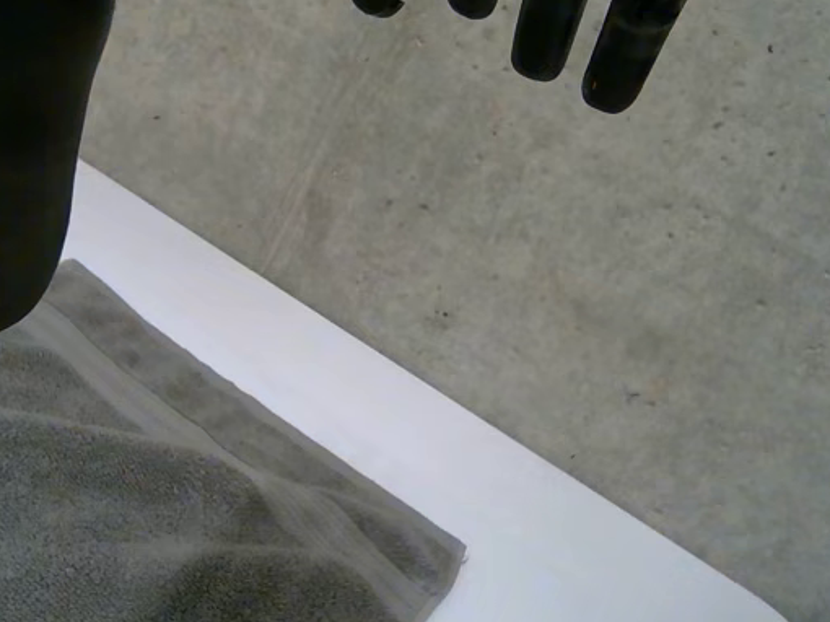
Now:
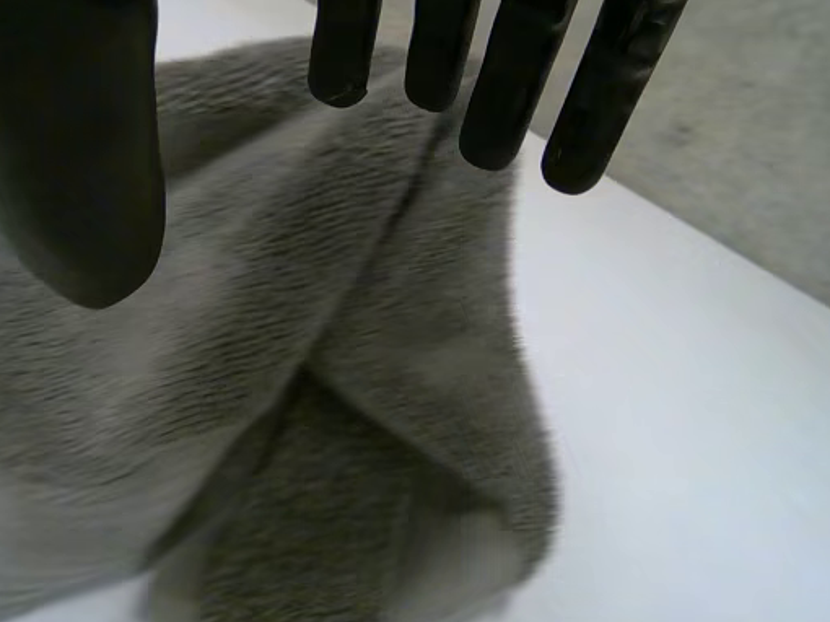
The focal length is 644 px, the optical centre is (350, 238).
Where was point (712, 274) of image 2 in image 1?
[470, 459]
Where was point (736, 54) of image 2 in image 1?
[483, 251]
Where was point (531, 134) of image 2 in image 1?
[313, 314]
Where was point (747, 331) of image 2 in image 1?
[494, 524]
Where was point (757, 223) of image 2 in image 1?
[513, 401]
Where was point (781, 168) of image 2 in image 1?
[528, 352]
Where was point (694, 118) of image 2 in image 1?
[453, 304]
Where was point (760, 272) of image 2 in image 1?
[518, 448]
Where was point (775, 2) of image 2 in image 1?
[509, 209]
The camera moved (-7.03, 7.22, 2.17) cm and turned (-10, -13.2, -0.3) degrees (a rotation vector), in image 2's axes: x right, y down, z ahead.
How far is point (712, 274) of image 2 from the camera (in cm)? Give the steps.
In image 1: (470, 459)
Lens distortion: small
With the camera's turn undone = (470, 459) rotated by (10, 13.2, 0.3) degrees = (623, 351)
Parallax in x = 623 - 712 = -89 px
Pixels from centre = 623 - 350 = 273 px
Depth = (focal length × move right - pixels from centre × move ahead) / parallax = (644 × (-7.03) - 273 × 2.17) / (-89) = (-4527.32 - 592.41) / (-89) = -5119.73 / (-89) = 57.5 cm
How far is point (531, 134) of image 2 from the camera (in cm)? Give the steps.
In image 1: (313, 314)
Lens distortion: small
With the camera's turn undone = (313, 314) rotated by (10, 13.2, 0.3) degrees = (463, 201)
Parallax in x = 463 - 531 = -68 px
Pixels from centre = 463 - 350 = 113 px
Depth = (focal length × move right - pixels from centre × move ahead) / parallax = (644 × (-7.03) - 113 × 2.17) / (-68) = (-4527.32 - 245.21) / (-68) = -4772.53 / (-68) = 70.2 cm
